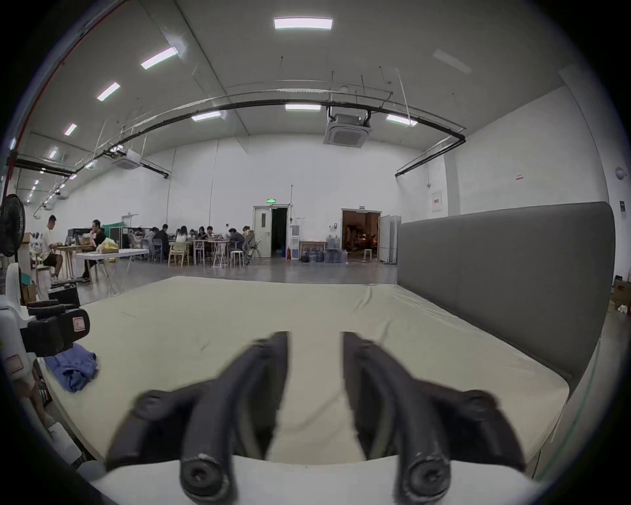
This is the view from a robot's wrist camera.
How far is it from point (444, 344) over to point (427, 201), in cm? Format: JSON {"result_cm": 794.1}
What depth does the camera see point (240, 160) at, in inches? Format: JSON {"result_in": 271.7}
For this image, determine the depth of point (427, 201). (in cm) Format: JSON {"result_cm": 676.5}
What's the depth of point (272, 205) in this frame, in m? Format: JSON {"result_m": 7.259}
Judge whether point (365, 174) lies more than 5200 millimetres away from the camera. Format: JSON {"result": true}
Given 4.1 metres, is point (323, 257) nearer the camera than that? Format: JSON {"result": false}
